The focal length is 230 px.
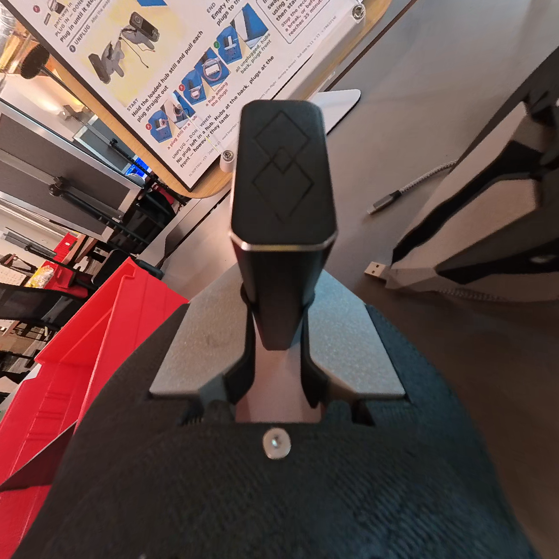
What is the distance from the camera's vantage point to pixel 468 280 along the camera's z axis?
0.10 m

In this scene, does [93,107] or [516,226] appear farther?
[93,107]

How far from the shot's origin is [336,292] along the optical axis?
100 millimetres

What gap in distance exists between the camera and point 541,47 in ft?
0.63

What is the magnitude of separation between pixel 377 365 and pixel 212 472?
0.165 feet

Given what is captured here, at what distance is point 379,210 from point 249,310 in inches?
6.90

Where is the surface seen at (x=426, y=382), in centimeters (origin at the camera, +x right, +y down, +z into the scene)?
(4.1, 2.9, 6.6)

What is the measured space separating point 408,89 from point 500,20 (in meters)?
0.09

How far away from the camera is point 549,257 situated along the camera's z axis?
0.07 m

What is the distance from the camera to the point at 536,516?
0.300 feet

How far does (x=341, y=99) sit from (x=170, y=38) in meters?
0.24

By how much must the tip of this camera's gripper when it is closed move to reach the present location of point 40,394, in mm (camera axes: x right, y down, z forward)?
(-294, 157, 137)

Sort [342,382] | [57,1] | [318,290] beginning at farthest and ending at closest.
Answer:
1. [57,1]
2. [318,290]
3. [342,382]

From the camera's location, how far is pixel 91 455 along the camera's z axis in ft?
0.17

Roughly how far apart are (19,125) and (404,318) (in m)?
0.85

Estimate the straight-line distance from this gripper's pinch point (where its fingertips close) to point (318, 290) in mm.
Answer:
57

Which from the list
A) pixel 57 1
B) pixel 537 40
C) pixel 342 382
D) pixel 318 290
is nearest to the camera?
pixel 342 382

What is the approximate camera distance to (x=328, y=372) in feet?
0.22

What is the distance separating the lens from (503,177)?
0.288 feet

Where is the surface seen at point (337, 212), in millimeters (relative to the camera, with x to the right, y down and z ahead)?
(61, -70, 247)

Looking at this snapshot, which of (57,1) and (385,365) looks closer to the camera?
(385,365)

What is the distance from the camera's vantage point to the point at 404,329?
15.3cm

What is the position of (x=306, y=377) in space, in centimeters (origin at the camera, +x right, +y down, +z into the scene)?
(0.9, 3.1, 7.5)

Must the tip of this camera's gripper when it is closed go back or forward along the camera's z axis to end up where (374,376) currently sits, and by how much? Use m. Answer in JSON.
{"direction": "back", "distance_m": 0.085}

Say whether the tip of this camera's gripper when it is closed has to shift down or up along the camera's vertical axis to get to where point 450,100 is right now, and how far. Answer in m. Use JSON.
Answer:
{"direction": "up", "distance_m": 0.158}

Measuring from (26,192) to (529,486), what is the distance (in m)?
0.98
